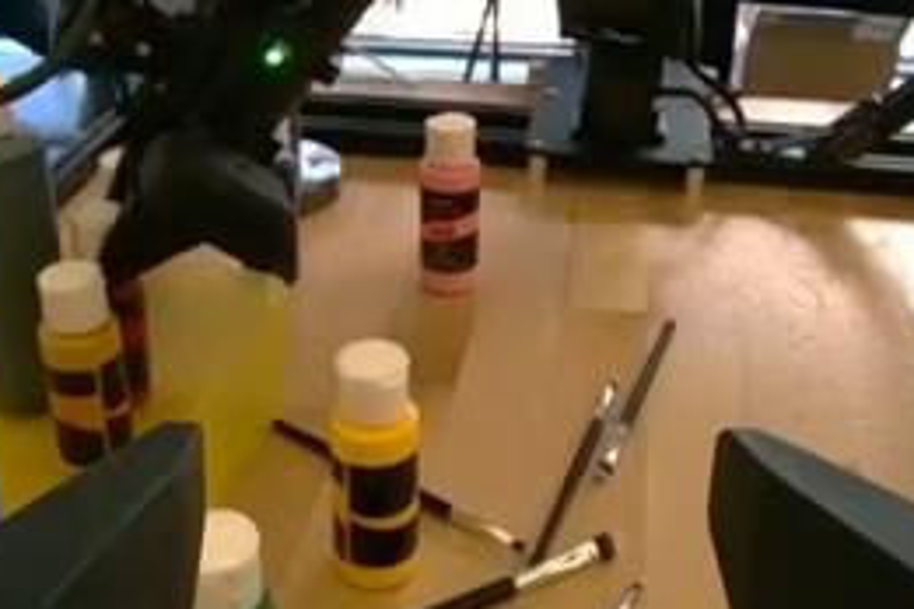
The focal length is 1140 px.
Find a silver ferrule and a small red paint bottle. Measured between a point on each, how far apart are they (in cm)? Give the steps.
Silver ferrule: at (576, 561), depth ≈ 45.6 cm
Small red paint bottle: at (453, 131), depth ≈ 61.5 cm
Difference in the image plane ≈ 19.7 cm
Depth difference = 61.5 - 45.6 = 15.9 cm
Straight-line distance = √(difference in the image plane² + depth difference²) = √(19.7² + 15.9²) = 25.3 cm
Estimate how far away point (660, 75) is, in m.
0.776
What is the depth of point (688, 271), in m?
0.675
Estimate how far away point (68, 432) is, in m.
0.494
